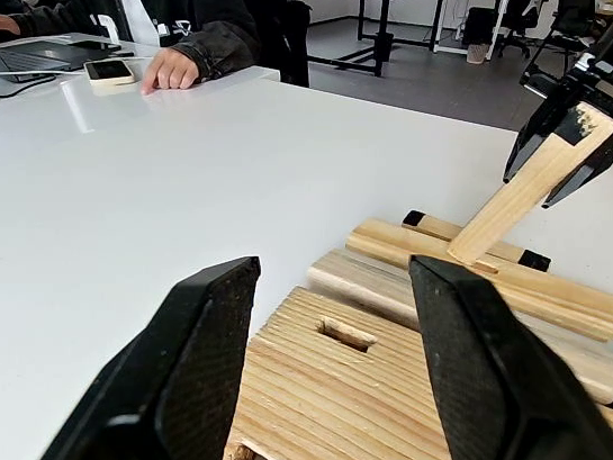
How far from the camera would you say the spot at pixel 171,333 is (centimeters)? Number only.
6.2
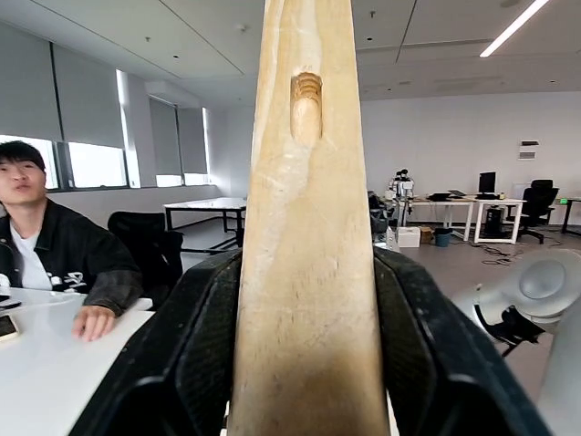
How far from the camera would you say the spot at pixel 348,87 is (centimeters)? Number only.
9.6
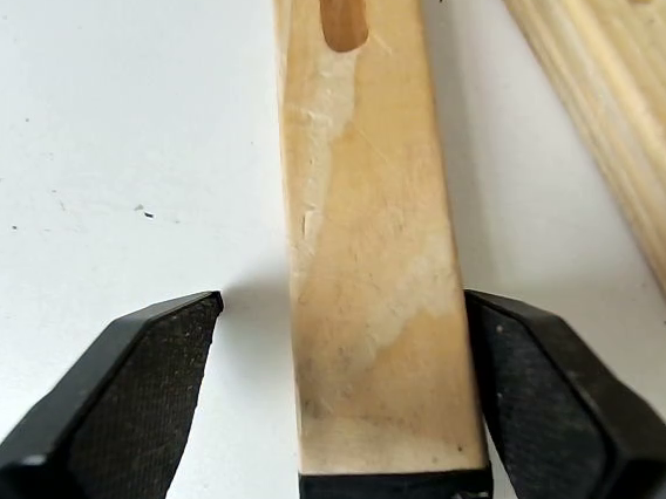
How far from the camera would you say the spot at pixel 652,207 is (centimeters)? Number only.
10.0
